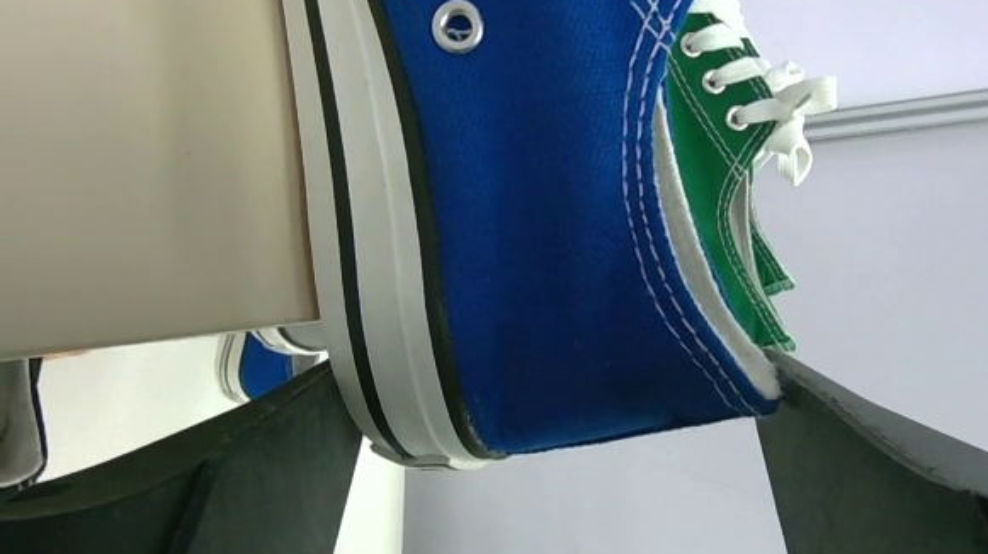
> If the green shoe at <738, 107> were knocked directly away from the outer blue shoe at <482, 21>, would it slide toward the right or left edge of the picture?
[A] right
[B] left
[A]
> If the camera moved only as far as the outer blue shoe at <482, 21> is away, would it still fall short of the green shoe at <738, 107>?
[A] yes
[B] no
[A]
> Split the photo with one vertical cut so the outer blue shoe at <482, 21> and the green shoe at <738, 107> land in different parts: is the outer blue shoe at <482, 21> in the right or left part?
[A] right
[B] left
[B]
